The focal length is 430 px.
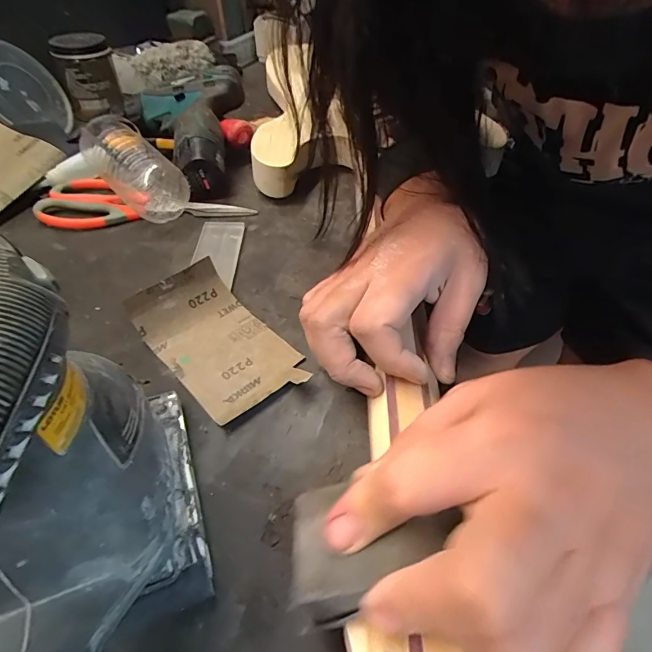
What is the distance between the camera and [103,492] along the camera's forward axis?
156 millimetres

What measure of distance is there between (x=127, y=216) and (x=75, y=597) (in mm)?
337

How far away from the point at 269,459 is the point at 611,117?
0.281m

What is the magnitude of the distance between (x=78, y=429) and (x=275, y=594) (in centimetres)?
11.7

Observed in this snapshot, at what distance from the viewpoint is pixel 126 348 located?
0.964 ft

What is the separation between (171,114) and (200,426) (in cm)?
37.5

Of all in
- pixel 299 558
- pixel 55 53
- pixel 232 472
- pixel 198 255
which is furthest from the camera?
pixel 55 53

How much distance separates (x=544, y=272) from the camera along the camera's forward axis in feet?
1.618

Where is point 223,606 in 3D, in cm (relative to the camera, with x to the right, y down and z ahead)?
(-4.6, 12.7, 19.2)

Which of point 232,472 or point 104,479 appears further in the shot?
point 232,472

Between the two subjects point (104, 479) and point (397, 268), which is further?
point (397, 268)

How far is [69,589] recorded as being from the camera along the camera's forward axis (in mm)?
156

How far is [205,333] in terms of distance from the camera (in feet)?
1.009

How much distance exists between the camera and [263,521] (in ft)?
0.720

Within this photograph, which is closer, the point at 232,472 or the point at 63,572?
the point at 63,572

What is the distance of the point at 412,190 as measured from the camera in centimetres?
30.4

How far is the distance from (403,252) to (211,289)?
0.488ft

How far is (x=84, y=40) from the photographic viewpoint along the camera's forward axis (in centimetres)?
53.9

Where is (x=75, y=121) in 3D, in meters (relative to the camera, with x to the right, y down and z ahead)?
(-0.321, -0.263, 0.548)

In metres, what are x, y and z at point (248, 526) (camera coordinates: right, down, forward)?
(-0.040, 0.102, 0.218)

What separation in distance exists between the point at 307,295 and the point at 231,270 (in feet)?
0.310

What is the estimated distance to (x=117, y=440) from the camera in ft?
0.550

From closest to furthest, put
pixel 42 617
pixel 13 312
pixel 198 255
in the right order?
pixel 13 312
pixel 42 617
pixel 198 255
